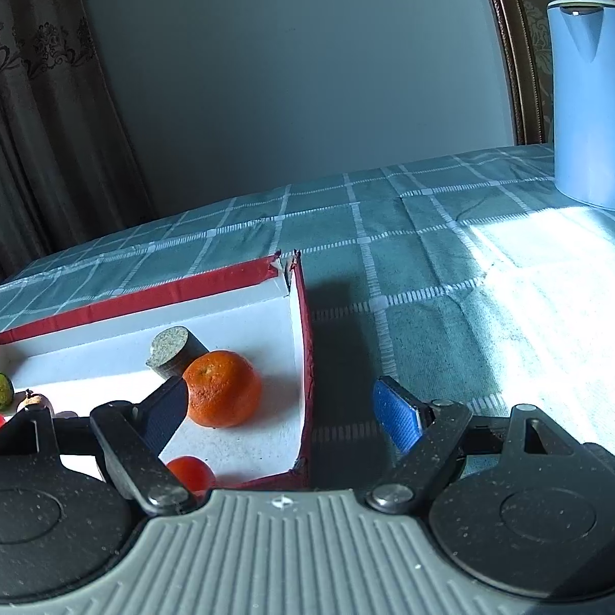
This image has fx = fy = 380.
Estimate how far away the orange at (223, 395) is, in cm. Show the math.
True span ≈ 4.2 cm
Opposite edges: (218, 350), (228, 427)
Span in pixels = sqrt((228 - 218)^2 + (427 - 350)^2) = 78 px
Distance from the camera = focal length * true span / span in pixels = 380 * 4.2 / 78 = 20.5 cm
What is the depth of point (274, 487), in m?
0.131
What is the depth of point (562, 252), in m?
0.250
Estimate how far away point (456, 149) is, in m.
0.917
